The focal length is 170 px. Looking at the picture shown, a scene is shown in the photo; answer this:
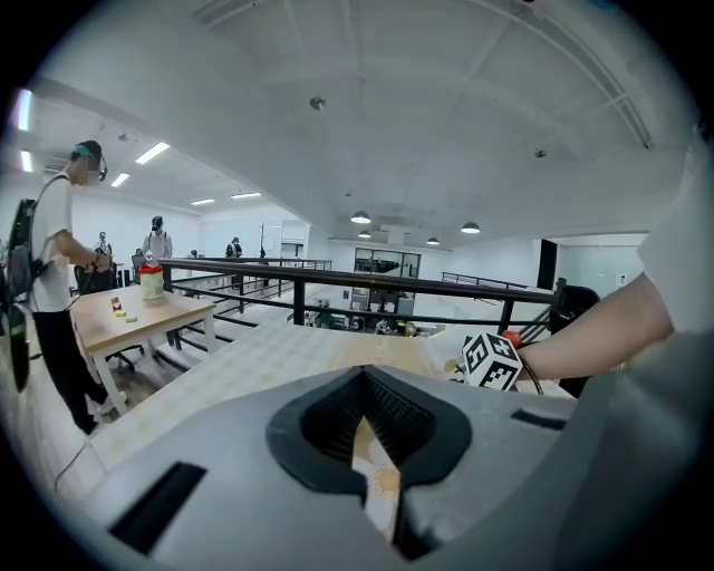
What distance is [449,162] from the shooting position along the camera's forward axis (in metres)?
2.890

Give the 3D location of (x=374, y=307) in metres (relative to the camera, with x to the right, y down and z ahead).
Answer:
(0.760, 1.243, 8.380)

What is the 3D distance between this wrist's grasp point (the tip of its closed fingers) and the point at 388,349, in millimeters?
585

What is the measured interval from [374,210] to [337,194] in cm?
151.0

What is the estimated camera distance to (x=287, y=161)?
8.398ft

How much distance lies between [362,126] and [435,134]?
131.5 cm

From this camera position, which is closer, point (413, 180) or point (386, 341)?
point (386, 341)

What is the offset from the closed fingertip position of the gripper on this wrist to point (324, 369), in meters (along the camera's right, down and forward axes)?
(-0.116, 0.216, 0.369)

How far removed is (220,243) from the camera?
4.652 meters

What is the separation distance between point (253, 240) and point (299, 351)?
5619 mm

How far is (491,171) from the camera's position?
273.2 centimetres

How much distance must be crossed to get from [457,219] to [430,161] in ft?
10.173

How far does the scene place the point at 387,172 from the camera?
11.853 ft

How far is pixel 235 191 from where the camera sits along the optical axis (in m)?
4.230

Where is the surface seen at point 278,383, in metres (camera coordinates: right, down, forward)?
(-0.216, 0.270, 0.387)

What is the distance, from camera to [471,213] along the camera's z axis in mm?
4722

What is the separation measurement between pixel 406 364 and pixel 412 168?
4.200 metres

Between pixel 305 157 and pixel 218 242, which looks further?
pixel 218 242

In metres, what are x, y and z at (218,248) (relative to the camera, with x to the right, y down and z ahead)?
(-4.723, -1.158, 4.619)

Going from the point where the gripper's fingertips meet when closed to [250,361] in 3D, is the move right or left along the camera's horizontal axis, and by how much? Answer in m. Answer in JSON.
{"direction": "left", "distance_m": 0.348}

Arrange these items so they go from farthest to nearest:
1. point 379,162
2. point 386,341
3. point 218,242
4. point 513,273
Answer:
point 218,242 → point 513,273 → point 379,162 → point 386,341

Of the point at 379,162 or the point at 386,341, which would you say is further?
the point at 379,162

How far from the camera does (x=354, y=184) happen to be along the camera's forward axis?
167.06 inches

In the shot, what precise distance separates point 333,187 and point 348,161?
1260mm

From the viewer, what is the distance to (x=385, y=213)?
19.420 ft

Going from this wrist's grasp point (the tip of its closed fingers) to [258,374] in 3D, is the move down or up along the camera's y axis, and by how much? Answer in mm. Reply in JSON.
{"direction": "down", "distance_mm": 207}

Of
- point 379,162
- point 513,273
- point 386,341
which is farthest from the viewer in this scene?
point 513,273
